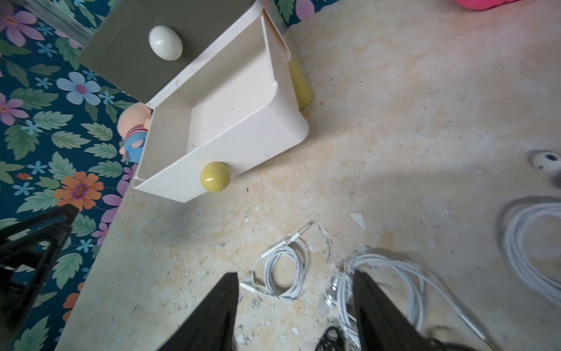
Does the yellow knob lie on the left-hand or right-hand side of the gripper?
left

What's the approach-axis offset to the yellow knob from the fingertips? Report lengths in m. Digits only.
0.10

